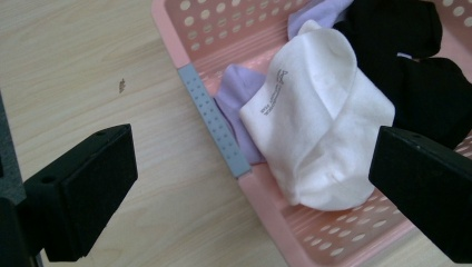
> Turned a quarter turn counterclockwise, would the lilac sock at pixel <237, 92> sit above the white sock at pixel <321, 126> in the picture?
no
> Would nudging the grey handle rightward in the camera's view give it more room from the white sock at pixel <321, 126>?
no
